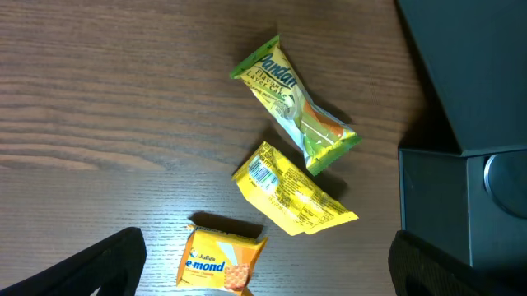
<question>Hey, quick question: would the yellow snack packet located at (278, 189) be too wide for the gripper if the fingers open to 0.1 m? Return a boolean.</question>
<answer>False</answer>
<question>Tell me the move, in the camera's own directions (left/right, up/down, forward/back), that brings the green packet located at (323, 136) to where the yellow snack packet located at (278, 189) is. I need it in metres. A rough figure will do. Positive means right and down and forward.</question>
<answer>-0.04, 0.05, 0.00</answer>
